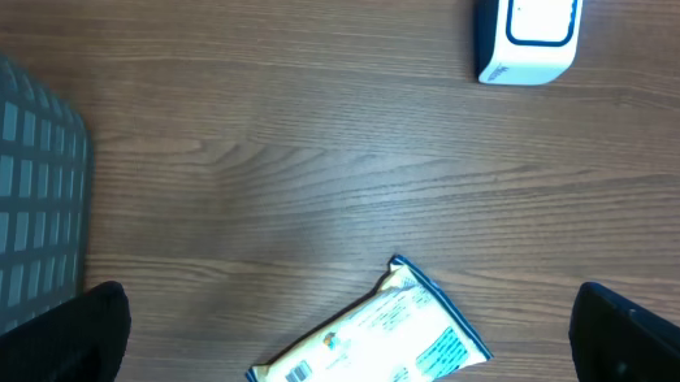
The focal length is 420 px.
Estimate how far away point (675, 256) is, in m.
0.483
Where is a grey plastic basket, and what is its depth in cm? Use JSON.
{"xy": [7, 135], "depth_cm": 26.8}
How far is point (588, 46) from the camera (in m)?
0.506
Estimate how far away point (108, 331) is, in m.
0.086
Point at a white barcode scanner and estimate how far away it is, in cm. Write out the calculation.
Position in the image: (527, 26)
Opposite edges: (477, 11), (579, 24)
Size in the image = sqrt((579 - 477)**2 + (24 - 11)**2) = 103 px
True size ~ 10.4 cm
Depth = focal length * true size / size in the image = 420 * 10.4 / 103 = 42.4 cm
